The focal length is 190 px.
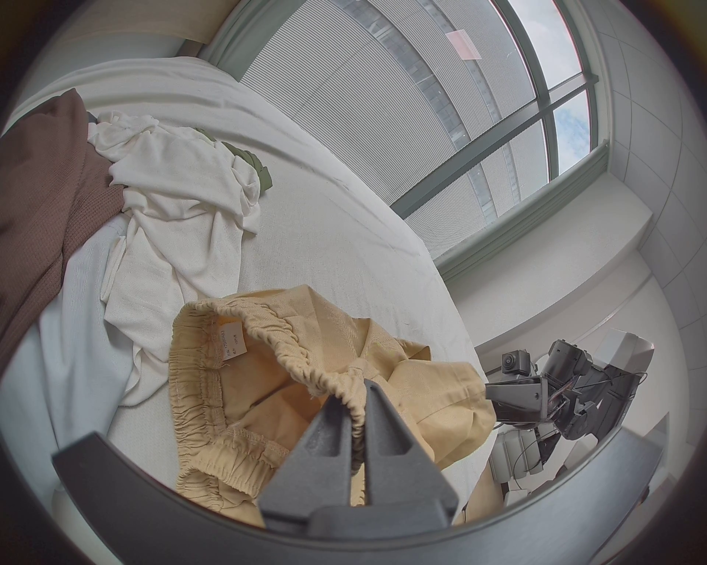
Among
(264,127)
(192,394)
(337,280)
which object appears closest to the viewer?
(192,394)

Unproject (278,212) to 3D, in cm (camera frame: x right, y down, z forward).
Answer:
(-12.4, -11.5, 28.9)

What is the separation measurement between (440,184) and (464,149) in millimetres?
347

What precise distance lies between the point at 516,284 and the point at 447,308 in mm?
1312

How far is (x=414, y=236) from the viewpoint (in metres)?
1.317

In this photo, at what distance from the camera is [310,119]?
875mm

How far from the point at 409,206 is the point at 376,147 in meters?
0.503

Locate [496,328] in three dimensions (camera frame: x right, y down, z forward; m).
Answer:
(1.395, 0.448, 1.578)

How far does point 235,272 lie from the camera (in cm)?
17.1

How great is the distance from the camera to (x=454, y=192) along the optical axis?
1.317 metres

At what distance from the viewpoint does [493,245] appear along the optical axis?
164.0cm

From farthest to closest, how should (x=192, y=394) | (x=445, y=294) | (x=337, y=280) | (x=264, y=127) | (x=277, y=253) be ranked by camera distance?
(x=445, y=294), (x=264, y=127), (x=337, y=280), (x=277, y=253), (x=192, y=394)

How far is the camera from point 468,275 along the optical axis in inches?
74.25

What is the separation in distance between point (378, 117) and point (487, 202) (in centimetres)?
118.6

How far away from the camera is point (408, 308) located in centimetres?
49.0

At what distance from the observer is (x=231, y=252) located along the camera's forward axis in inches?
6.59

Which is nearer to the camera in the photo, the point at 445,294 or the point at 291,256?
the point at 291,256

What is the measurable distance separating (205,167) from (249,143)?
0.269 metres

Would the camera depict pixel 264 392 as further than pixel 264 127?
No

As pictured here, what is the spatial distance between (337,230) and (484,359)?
8.125 feet

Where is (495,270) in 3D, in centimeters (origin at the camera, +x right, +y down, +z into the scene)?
(147.2, -12.4, 170.6)

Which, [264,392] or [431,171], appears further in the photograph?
[431,171]

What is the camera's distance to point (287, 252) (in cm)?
26.1
